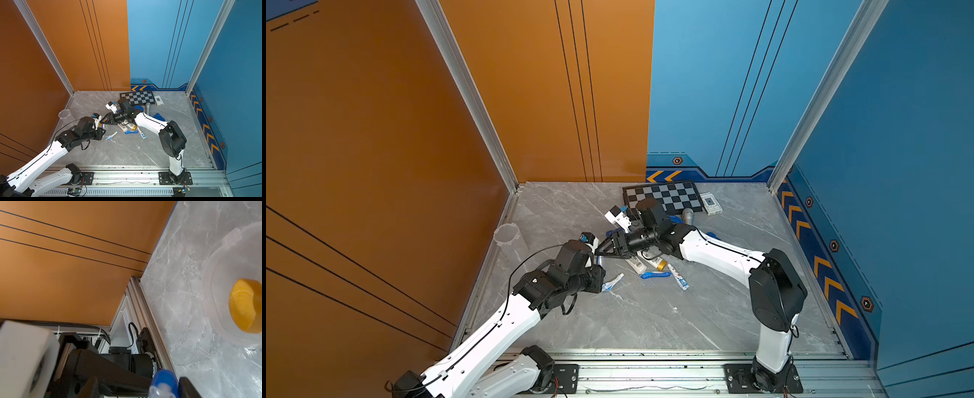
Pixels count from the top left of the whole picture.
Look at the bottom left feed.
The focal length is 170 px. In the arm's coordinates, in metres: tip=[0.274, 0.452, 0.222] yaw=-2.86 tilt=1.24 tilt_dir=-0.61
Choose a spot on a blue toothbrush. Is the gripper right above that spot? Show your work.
Blue toothbrush: at (162, 393)
Spot straight below the gripper: (138, 386)
Gap right in the picture ≈ 0.014 m
Gap up in the picture ≈ -0.002 m
Picture right, in the arm's axes = (cos(yaw), sin(yaw)) = (cos(-2.86), sin(-2.86)) = (-0.961, -0.278)
Picture up, in the arm's axes = (-sin(yaw), cos(yaw)) = (0.278, -0.961)
Move = gap right * picture right + gap up * picture up = 0.014 * (-0.961, -0.278) + (-0.002) * (0.278, -0.961) = (-0.014, -0.002) m
Target = tip + move = (0.274, 0.452) + (-0.014, -0.002) = (0.260, 0.450) m
Length of the move = sqrt((-0.014)^2 + (-0.002)^2) = 0.014 m
Lined up (within 0.02 m)? 0.014 < 0.02, so yes
